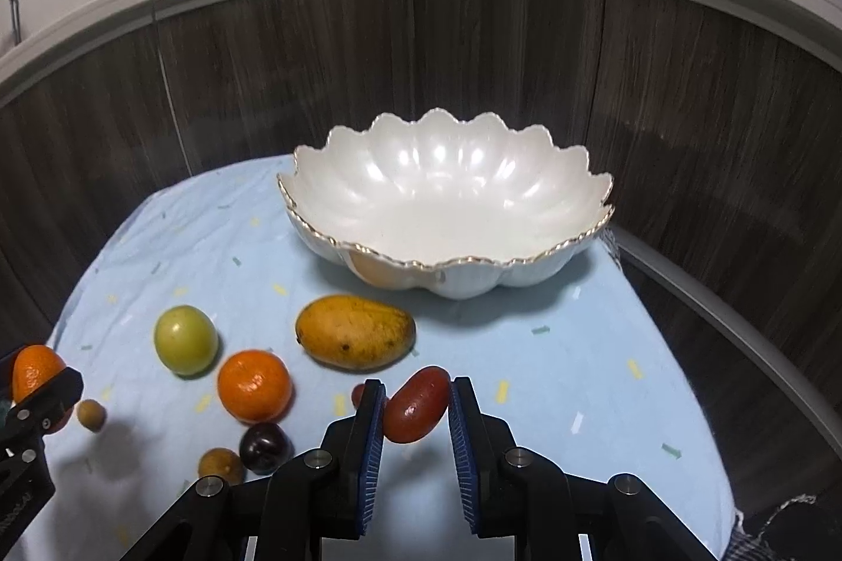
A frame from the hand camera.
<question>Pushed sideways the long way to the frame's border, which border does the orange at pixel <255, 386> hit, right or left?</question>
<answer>right</answer>
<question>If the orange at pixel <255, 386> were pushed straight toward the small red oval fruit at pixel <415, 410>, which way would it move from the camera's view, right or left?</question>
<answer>right</answer>
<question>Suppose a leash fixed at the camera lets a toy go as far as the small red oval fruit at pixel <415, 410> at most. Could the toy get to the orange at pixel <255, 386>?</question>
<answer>no</answer>
